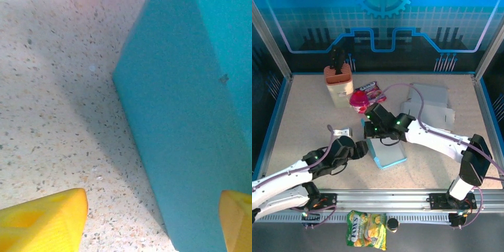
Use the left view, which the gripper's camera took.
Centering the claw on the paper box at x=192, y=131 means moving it 1.0 inches to the right and 0.5 inches up.
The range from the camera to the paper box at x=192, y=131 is 5.0 inches.
